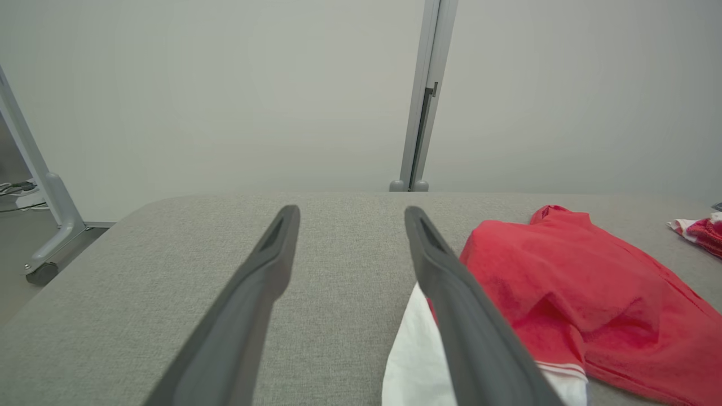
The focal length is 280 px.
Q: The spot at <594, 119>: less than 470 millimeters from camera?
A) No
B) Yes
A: A
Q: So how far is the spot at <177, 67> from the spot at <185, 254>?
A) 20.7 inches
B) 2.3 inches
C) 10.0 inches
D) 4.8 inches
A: A
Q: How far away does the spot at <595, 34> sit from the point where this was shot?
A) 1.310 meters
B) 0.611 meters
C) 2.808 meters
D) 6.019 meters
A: B
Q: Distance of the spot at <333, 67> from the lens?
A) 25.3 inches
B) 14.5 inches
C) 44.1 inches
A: A
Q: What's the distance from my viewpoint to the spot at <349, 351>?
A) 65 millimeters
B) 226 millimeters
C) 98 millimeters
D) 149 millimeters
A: B
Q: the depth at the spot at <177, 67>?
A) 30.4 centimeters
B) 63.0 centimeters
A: B
